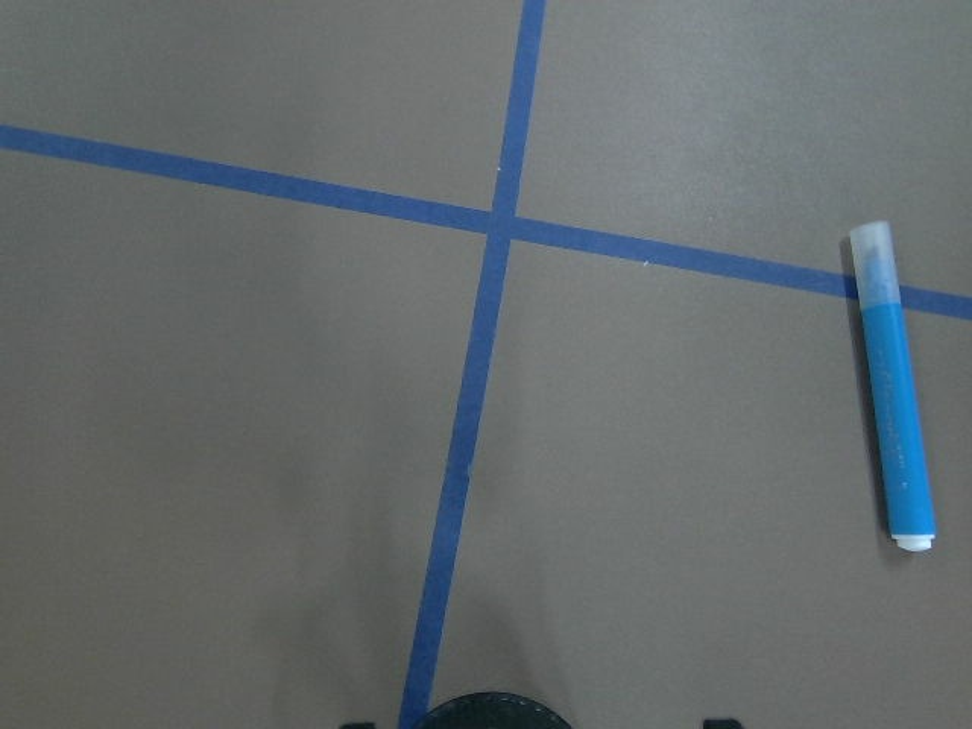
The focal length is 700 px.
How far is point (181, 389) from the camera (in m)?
0.278
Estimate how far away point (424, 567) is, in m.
0.270
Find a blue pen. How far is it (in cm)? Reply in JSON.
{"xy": [889, 363], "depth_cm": 28.3}
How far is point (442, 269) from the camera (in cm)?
29.3
